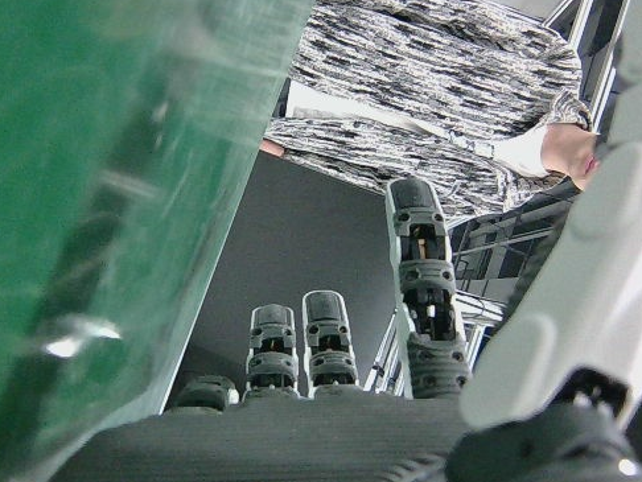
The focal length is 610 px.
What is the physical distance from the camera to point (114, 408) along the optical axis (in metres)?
0.177

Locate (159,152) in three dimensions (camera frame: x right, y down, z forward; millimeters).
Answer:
(-34, -18, 126)

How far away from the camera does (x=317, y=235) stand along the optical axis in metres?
0.613

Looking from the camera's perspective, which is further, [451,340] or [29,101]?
[451,340]

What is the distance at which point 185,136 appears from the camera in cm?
14.1

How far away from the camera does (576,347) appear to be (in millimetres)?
70

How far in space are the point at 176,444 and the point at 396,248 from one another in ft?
0.407

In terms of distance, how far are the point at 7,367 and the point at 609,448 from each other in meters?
0.083

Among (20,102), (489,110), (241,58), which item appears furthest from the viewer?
(489,110)

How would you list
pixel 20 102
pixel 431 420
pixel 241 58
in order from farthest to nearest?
pixel 241 58, pixel 431 420, pixel 20 102

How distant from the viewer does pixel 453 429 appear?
0.294ft

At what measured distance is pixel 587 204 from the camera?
76mm

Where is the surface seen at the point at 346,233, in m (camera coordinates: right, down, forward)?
(0.025, -0.008, 0.610)

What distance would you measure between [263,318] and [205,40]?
0.136 metres

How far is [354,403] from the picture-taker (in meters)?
0.099

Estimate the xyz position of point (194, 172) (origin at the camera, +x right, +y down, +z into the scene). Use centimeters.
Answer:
(-3.5, -1.9, 17.0)

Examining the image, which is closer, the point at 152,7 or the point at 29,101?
the point at 29,101

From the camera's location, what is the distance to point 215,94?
0.514 ft

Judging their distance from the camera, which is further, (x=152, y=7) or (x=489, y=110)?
(x=489, y=110)

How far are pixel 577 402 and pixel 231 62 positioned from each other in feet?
0.410

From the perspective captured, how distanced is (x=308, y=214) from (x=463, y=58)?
0.681 metres

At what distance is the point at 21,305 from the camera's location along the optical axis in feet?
0.290

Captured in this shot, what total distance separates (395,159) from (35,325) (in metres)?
1.143
